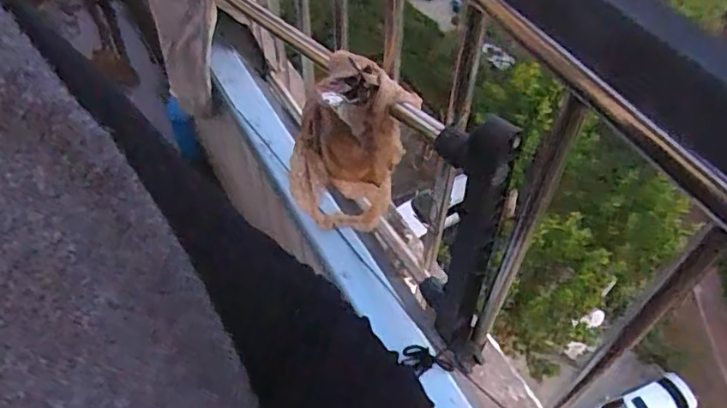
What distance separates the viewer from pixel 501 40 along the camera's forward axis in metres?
0.496

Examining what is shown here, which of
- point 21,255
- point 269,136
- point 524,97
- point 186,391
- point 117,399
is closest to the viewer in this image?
point 21,255

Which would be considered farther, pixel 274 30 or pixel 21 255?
pixel 274 30

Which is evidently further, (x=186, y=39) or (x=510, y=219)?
(x=186, y=39)

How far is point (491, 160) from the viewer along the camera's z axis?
22.92 inches

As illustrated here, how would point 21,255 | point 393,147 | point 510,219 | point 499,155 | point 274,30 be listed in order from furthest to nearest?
point 274,30 → point 393,147 → point 510,219 → point 499,155 → point 21,255

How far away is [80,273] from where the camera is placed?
0.205 meters

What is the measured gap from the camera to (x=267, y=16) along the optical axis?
797 millimetres

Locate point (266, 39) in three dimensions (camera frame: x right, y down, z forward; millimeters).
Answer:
(-196, -333, 1141)

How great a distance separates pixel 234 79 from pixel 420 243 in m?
0.490

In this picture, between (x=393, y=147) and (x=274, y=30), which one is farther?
(x=274, y=30)

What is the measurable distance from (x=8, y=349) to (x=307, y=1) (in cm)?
86.0

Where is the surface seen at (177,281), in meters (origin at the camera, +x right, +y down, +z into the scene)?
(-0.081, 0.034, 0.248)

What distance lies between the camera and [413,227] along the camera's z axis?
2.758 ft

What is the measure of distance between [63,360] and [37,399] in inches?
0.57

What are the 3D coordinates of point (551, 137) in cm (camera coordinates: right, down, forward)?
(17.1, -6.0, 51.5)

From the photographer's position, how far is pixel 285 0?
1.094 metres

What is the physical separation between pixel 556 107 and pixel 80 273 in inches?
15.87

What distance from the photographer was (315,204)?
0.766 m

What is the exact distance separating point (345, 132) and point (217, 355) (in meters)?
0.433

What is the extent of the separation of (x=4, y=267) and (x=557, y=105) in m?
0.423

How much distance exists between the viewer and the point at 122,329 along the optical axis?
221 millimetres

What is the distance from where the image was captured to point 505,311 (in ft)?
2.420
